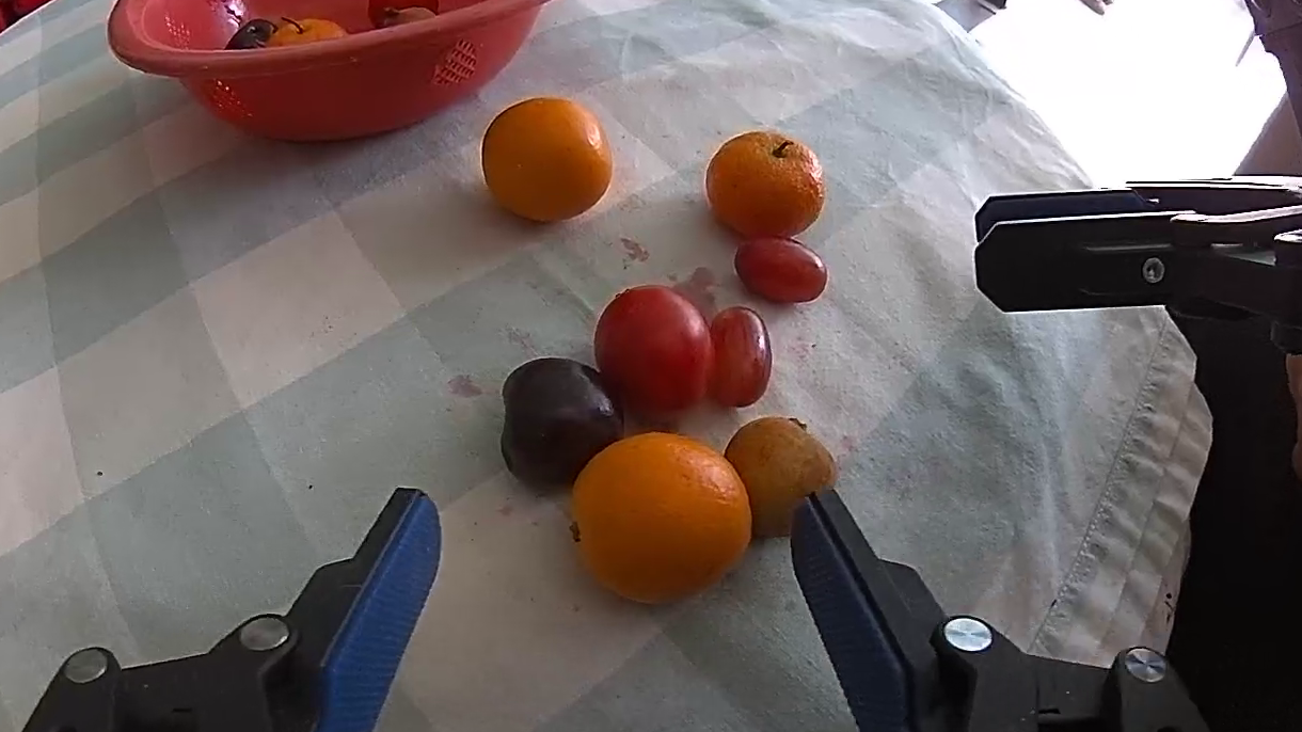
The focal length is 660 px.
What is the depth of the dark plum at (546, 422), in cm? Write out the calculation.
Real size ≈ 3.0 cm
Edge pixels: (504, 462), (600, 373)
Apparent size = √((600 − 504)² + (462 − 373)²) = 131 px
Depth = focal length × real size ÷ apparent size = 660 × 3.0 ÷ 131 = 15.1 cm
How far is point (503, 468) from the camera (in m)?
0.155
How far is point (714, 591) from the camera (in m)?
0.142
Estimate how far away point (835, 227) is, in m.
0.221
